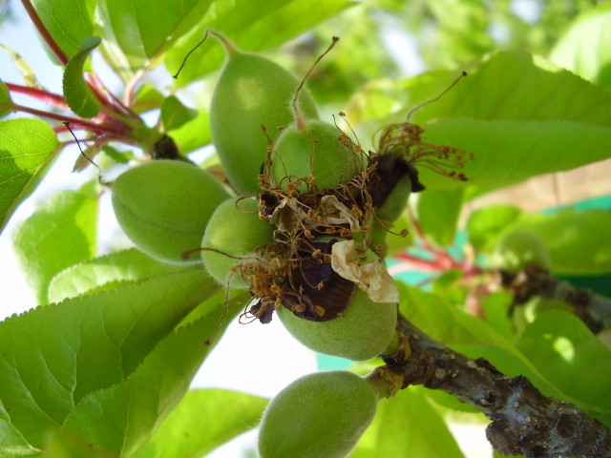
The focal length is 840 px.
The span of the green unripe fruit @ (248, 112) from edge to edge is 1.5 cm.
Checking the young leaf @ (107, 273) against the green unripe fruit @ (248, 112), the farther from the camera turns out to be the young leaf.
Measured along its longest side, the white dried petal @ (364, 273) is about 1.0 cm.
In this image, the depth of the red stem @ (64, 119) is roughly 13.0 cm.
